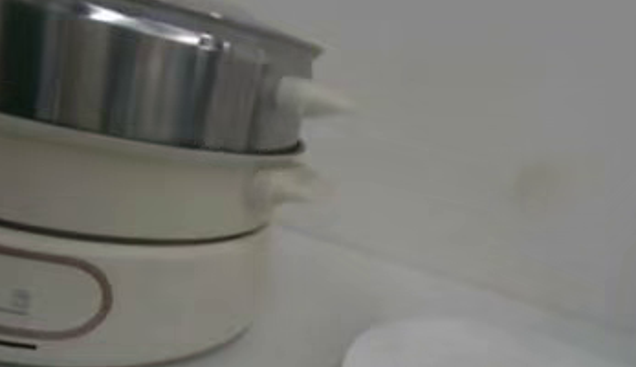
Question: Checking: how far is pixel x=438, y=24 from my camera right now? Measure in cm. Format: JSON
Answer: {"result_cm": 72}

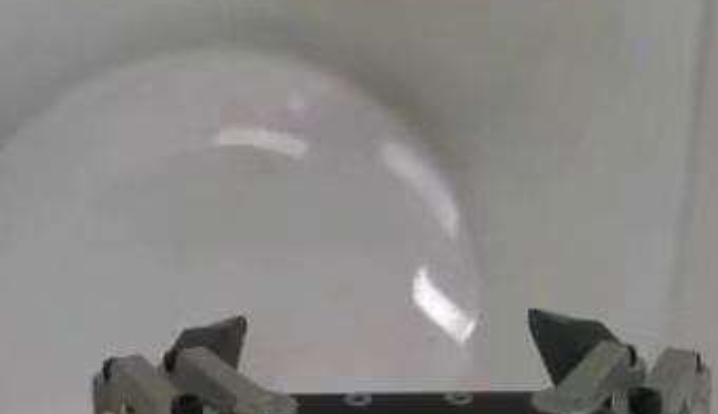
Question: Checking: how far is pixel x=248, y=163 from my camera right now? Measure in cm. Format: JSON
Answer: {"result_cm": 41}

